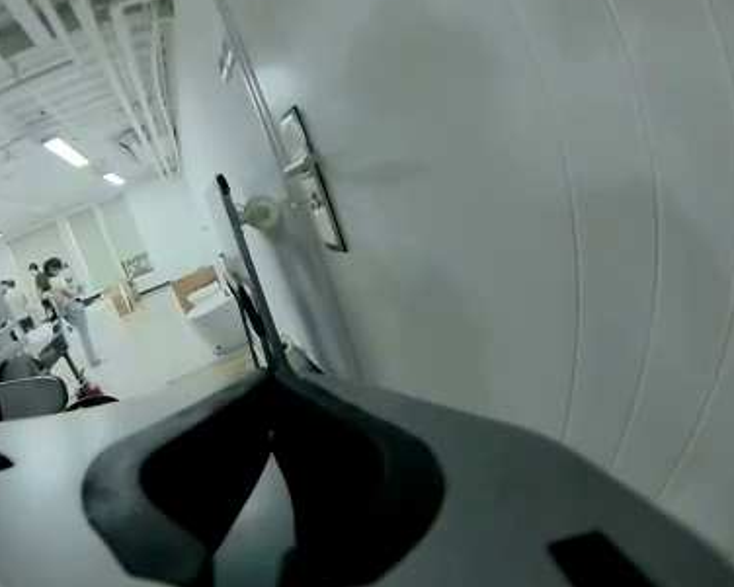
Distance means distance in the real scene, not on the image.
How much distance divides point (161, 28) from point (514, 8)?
1.956 meters

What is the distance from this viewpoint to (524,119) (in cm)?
24.5

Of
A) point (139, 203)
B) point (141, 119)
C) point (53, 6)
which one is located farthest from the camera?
point (139, 203)

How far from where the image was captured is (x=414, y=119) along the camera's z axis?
13.12 inches

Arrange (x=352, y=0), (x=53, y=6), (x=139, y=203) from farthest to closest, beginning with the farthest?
1. (x=139, y=203)
2. (x=53, y=6)
3. (x=352, y=0)

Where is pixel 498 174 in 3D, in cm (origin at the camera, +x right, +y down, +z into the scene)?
(14.4, -11.7, 29.9)

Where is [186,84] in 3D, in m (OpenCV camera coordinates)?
(-1.076, -1.301, 1.298)

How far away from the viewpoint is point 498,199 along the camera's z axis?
31.6 centimetres

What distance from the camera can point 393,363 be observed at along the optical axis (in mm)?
717

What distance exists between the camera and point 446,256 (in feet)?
1.387

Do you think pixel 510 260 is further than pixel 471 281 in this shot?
No

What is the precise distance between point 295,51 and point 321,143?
0.181m

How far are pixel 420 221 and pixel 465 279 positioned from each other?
101 mm

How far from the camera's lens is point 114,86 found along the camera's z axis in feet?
4.047

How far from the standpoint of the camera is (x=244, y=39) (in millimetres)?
493

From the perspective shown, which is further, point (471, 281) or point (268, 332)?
point (268, 332)

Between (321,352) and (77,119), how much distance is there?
3.083 m

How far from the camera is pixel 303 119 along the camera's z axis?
0.509 meters

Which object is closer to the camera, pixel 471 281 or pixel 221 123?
pixel 471 281

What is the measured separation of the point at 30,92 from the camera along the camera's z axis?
88.0 centimetres

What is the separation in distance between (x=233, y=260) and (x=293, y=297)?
0.338 meters

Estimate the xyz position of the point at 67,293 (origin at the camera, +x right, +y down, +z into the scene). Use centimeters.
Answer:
(-321.8, 19.9, 221.5)

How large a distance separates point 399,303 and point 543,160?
367mm
